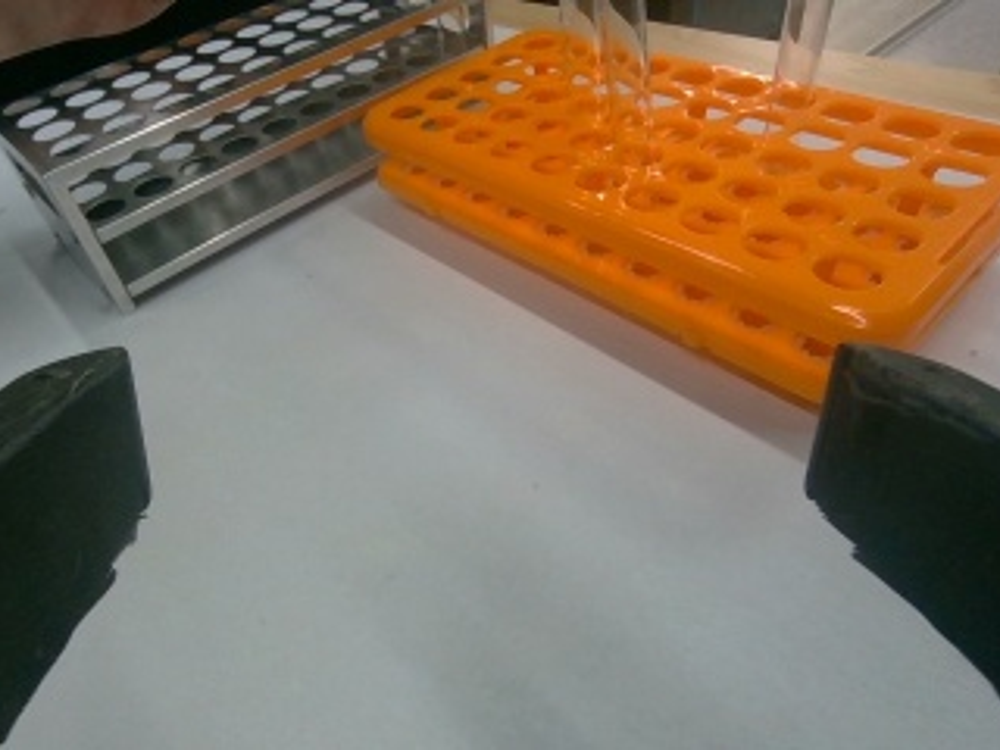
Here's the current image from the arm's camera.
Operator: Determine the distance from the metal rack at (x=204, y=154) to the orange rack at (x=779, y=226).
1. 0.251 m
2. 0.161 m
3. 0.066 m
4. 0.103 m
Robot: 1
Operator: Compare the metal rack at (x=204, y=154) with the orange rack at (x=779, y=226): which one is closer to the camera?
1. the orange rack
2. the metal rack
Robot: 1
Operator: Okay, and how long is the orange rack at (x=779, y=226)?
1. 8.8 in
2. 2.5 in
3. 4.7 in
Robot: 1
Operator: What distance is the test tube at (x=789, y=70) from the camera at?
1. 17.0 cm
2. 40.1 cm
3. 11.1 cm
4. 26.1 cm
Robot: 4
